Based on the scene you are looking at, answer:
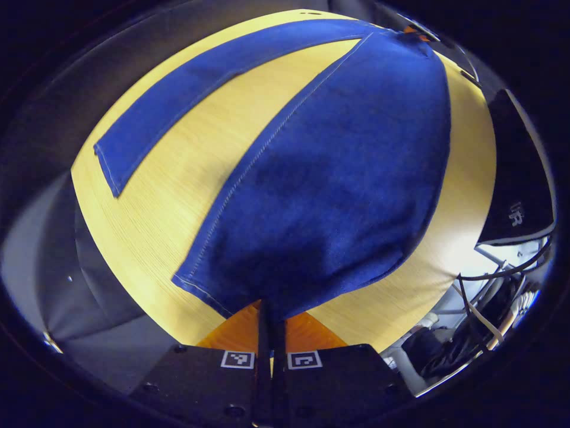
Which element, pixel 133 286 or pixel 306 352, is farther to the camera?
pixel 133 286

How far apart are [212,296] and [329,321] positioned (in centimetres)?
11.3

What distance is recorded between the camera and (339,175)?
157 mm

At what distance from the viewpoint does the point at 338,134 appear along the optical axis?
159 millimetres

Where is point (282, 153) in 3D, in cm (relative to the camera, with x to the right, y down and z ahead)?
(-0.2, -6.2, 16.4)

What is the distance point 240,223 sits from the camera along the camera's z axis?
0.527ft

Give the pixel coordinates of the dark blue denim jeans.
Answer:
(332, 178)

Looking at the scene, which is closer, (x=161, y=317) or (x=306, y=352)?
(x=306, y=352)

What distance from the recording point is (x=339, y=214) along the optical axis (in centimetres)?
15.4

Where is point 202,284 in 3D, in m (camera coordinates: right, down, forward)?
(-0.077, 0.075, 0.155)

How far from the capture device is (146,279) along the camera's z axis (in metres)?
0.161

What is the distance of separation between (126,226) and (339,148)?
0.255 meters

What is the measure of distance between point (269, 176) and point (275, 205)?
0.030 m

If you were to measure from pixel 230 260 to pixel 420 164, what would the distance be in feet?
0.682

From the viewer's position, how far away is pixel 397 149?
0.152 meters

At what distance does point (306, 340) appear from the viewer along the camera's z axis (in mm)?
78

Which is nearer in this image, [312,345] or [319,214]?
[312,345]

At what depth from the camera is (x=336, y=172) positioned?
0.158 metres
